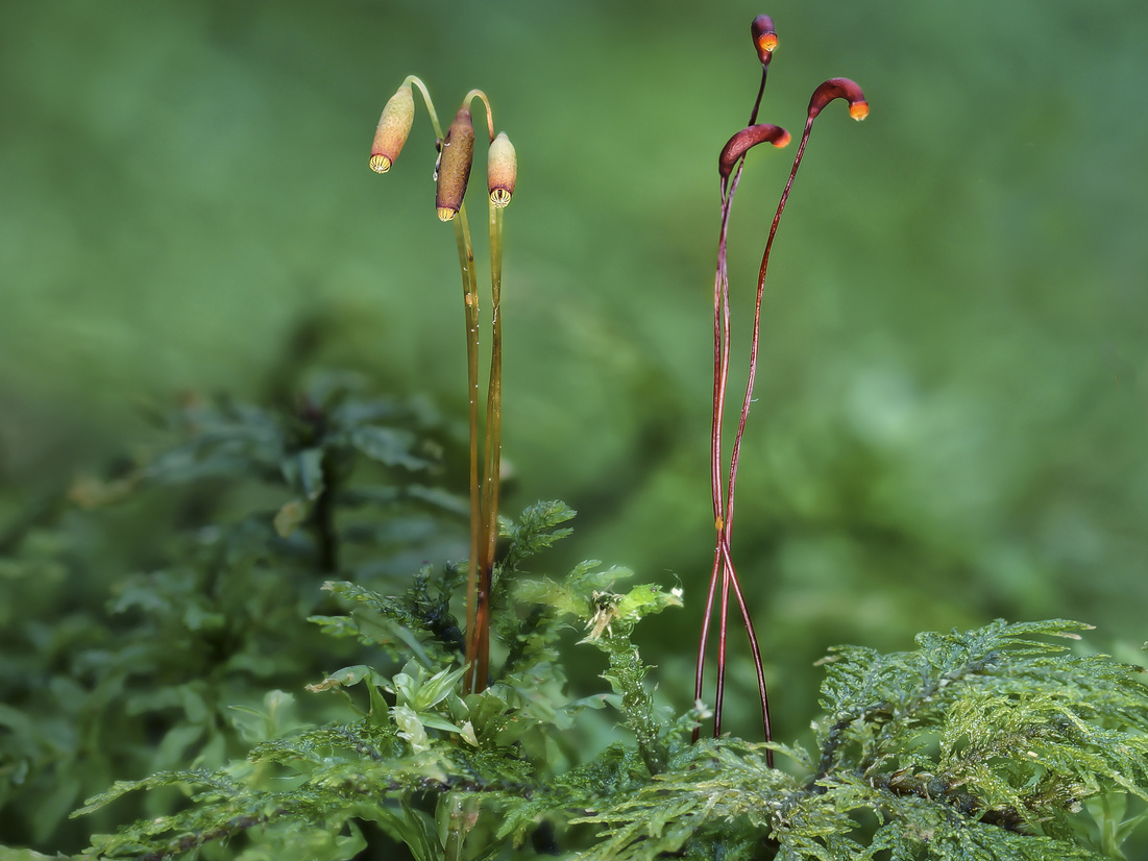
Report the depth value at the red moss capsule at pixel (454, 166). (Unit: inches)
Approximately 1.7 inches

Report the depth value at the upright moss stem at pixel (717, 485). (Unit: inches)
Approximately 2.0 inches

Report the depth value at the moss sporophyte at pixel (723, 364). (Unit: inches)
Approximately 1.9 inches

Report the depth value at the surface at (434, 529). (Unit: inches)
Approximately 2.5 inches

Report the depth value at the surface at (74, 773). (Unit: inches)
Approximately 2.3 inches

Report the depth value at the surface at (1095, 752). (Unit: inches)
Approximately 1.7 inches

